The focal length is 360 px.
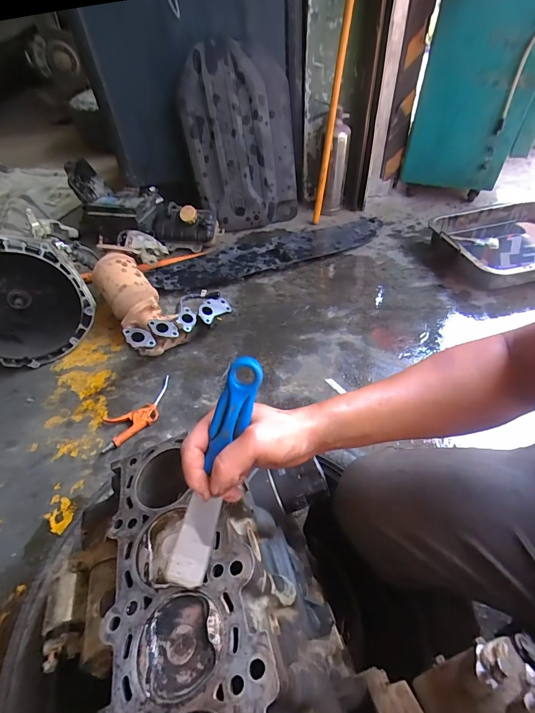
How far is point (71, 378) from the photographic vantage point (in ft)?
3.261

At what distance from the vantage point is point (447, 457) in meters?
0.455

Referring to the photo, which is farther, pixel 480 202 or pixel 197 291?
pixel 480 202

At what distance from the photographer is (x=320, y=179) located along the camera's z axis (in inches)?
62.60

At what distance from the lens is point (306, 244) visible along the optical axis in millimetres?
1388

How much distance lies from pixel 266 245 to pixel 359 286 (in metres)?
0.414

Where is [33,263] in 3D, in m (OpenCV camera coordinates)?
(-0.673, -0.269, 1.026)

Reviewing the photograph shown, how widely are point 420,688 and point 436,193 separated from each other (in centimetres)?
176.7

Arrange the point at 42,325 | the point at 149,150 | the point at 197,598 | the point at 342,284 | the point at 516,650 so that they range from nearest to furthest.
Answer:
1. the point at 197,598
2. the point at 516,650
3. the point at 42,325
4. the point at 342,284
5. the point at 149,150

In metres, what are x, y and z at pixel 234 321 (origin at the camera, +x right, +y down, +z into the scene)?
(-0.105, -0.110, 1.130)

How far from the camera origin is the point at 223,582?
0.313 metres

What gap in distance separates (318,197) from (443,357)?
1.426 meters

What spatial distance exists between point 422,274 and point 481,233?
15.73 inches

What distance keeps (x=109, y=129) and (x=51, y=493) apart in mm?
1339

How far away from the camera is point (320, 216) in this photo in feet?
5.153

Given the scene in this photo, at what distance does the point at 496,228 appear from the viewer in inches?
55.51

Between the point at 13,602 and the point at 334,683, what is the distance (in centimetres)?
60.0

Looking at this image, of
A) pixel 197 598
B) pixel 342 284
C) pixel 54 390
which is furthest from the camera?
pixel 342 284

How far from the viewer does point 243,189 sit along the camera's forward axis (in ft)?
4.579

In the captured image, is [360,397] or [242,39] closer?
[360,397]

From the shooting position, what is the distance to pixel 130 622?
31.0cm

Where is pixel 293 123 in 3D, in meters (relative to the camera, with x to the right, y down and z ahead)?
(0.100, -0.904, 1.383)
